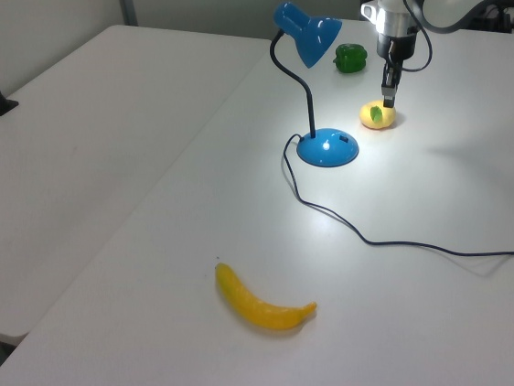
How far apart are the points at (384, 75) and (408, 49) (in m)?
0.08
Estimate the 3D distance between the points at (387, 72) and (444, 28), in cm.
19.5
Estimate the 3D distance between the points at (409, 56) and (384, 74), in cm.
6.7
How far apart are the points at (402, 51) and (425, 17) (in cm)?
15.6
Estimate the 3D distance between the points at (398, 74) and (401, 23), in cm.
12.5
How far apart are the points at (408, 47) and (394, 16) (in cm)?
7.7
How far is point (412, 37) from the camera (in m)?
1.07
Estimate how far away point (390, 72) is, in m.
1.10
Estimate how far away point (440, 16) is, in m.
0.90
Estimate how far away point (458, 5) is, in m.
0.89
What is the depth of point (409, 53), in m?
1.08
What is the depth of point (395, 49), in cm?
107.2
